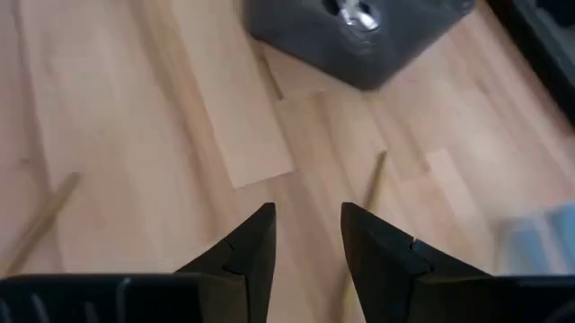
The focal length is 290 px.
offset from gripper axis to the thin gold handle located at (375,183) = 50 millimetres to the right; 27 millimetres down
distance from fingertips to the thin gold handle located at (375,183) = 101 millimetres
